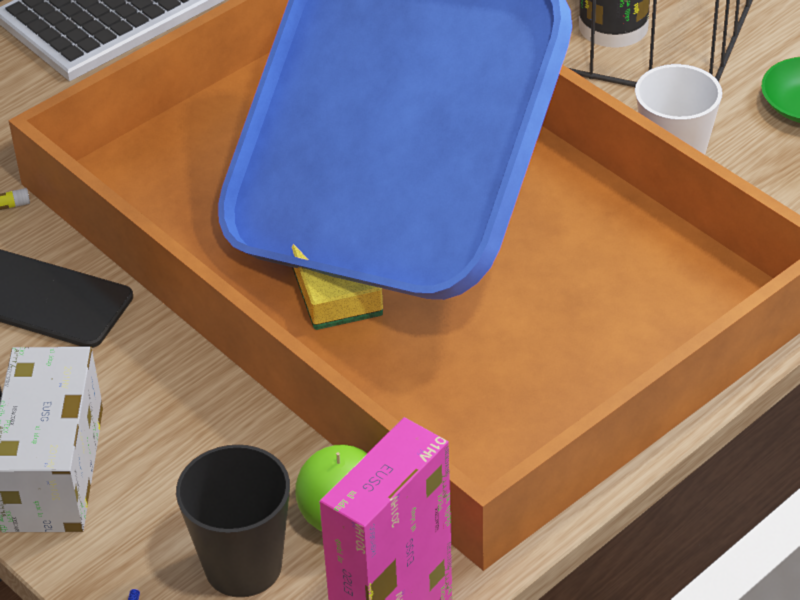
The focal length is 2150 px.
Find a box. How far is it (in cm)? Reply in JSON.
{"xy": [48, 438], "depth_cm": 160.6}
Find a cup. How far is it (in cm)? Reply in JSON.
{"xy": [680, 102], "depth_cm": 190.7}
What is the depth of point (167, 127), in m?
1.97
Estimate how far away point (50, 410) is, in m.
1.63
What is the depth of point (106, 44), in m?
2.04
